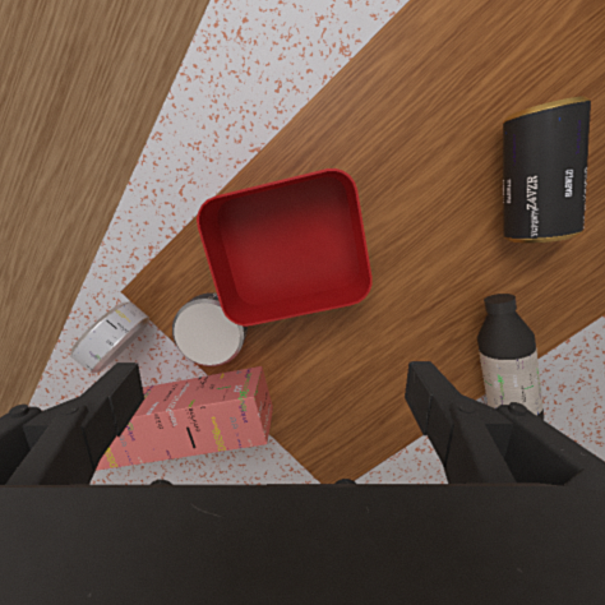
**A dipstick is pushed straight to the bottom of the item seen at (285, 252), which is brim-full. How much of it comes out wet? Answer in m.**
0.07

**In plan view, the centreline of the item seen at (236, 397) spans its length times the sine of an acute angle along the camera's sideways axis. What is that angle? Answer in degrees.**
77

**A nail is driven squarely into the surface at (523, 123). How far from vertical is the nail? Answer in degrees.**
60

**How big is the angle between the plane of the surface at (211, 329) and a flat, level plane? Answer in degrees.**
0

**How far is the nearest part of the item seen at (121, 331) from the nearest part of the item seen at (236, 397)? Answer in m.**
0.05

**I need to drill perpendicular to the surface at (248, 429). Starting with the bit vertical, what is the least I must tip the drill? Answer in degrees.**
0

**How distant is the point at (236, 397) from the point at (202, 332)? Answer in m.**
0.08

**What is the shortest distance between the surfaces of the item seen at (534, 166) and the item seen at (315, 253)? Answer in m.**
0.15

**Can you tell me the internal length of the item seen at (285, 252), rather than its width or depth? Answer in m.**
0.15

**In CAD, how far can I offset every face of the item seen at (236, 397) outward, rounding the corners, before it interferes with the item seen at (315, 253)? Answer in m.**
0.08

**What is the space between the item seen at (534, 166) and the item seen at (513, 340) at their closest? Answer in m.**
0.06

